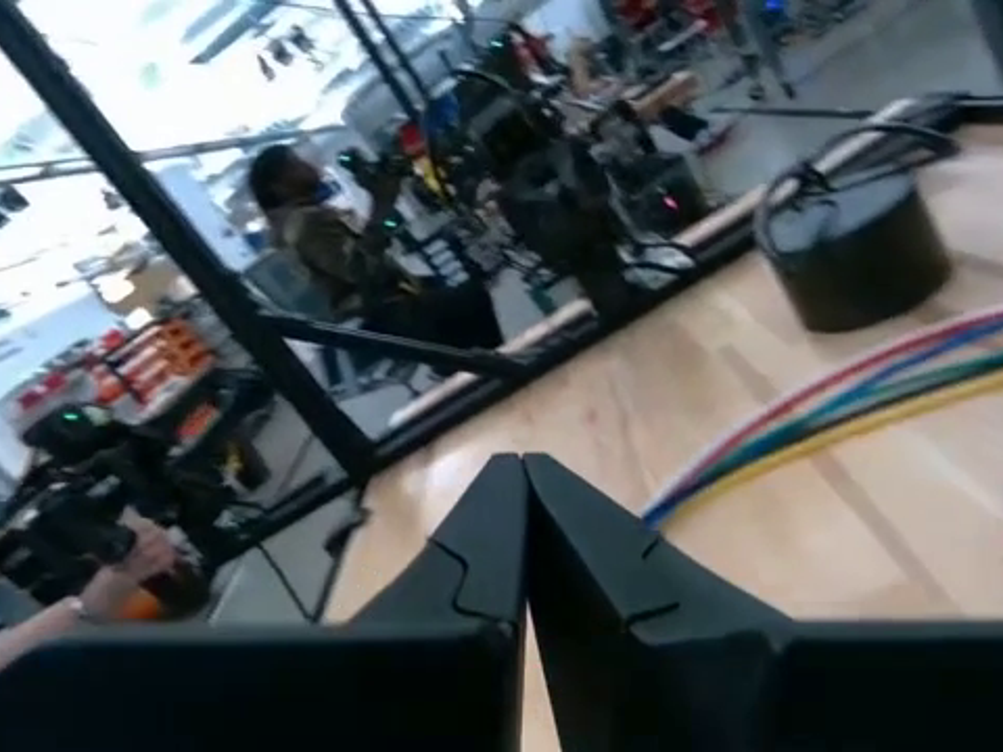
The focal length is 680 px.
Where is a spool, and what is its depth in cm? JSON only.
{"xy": [849, 243], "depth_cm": 44.2}
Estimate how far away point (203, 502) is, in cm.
87.9
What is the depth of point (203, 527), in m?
0.883
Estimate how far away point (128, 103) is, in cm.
456.4
